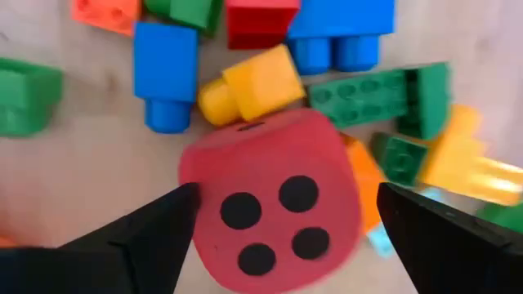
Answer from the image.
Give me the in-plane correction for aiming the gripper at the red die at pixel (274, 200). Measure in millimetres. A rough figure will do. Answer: left 6 millimeters, down 1 millimeter
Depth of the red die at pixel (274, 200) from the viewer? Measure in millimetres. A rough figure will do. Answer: ~108 millimeters
